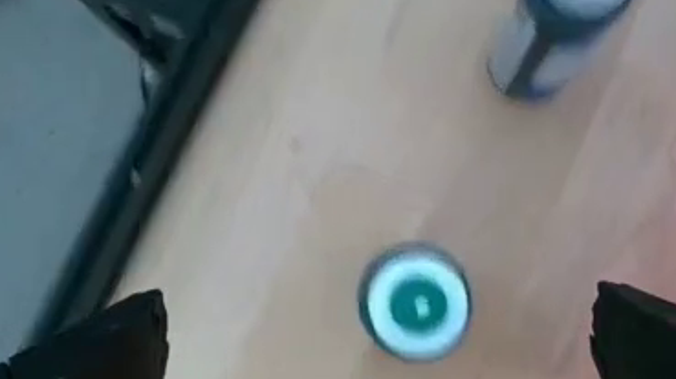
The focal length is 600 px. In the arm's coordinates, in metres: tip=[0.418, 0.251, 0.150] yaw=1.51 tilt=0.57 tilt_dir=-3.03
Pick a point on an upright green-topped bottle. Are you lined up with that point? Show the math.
Upright green-topped bottle: pixel (416, 304)
Where the gripper would land: (379, 309)
Gap right in the image ≈ 0.009 m
Gap up in the image ≈ 0.001 m
Image right, in the arm's axes = (cos(yaw), sin(yaw)) = (cos(1.51), sin(1.51)) = (0.061, 0.998)
Image up, in the arm's axes = (-sin(yaw), cos(yaw)) = (-0.998, 0.061)
Move = gap right × image right + gap up × image up = 0.009 × (0.061, 0.998) + 0.001 × (-0.998, 0.061) = (0.000, 0.009) m
Goal = tip + move = (0.418, 0.251) + (0.000, 0.009) = (0.418, 0.260) m
Distance to move = √(0.000² + 0.009²) = 0.009 m
Lined up (within 0.02 m)? 0.009 < 0.02, so yes
